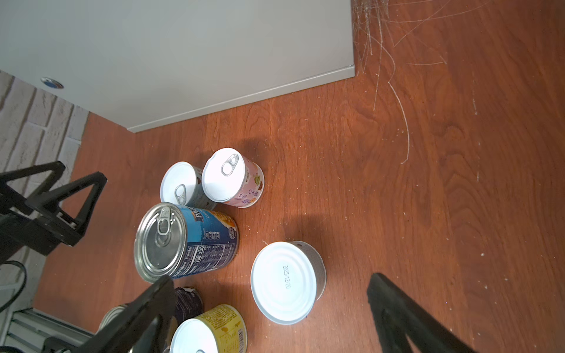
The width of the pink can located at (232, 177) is 94 mm.
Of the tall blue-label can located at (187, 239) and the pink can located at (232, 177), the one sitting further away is the pink can.
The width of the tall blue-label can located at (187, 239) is 80 mm.
